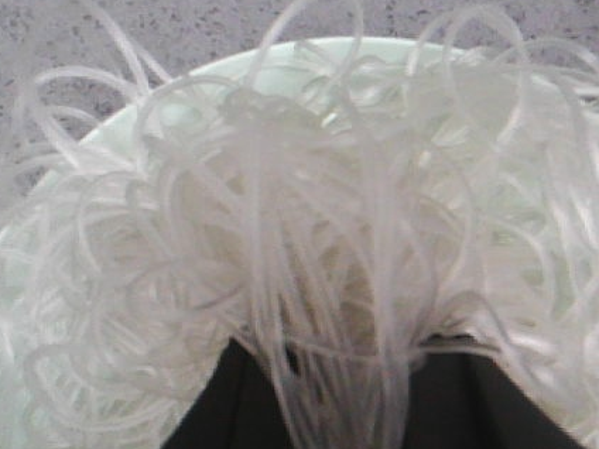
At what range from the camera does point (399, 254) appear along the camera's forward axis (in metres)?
0.114

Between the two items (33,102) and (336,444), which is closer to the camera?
(336,444)

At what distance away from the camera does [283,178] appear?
0.119m

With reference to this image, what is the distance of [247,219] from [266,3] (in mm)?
103

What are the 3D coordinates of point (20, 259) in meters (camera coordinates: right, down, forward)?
(-0.064, 0.008, 0.167)

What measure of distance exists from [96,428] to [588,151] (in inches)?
4.80

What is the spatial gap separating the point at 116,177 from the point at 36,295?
33mm

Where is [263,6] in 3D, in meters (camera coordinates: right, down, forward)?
(-0.010, -0.062, 0.200)

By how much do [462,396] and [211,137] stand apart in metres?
0.070

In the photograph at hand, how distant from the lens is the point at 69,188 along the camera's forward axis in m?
0.168

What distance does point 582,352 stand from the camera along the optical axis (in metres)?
0.132

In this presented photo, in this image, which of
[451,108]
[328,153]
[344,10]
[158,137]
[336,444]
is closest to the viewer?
[336,444]

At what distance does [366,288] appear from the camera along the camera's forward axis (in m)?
0.112

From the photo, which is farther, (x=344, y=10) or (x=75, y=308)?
(x=344, y=10)

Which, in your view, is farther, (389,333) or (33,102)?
(33,102)

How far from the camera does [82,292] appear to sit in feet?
0.523

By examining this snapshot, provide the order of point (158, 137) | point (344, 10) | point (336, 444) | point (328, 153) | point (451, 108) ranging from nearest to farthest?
point (336, 444) < point (328, 153) < point (451, 108) < point (158, 137) < point (344, 10)

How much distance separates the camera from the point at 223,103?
0.163 metres

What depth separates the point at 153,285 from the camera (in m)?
0.147

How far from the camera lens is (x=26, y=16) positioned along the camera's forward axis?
0.207 meters

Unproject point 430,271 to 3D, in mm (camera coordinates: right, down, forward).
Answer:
(22, 8, 114)

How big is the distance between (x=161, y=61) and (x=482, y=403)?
14.4cm

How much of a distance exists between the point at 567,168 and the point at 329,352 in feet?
0.233
